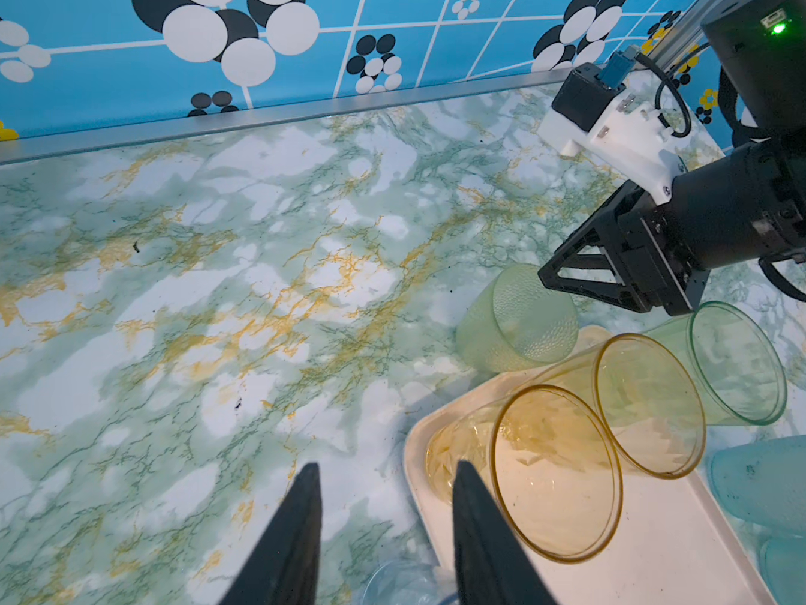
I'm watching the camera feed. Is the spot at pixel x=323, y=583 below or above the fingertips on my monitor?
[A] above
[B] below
[B] below
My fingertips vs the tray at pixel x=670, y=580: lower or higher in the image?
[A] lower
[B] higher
[B] higher
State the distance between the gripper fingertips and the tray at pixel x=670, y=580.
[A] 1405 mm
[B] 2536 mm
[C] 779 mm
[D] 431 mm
[D] 431 mm
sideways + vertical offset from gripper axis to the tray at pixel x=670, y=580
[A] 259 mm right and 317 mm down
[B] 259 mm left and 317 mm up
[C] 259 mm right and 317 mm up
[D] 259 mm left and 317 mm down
[A] 259 mm right and 317 mm down
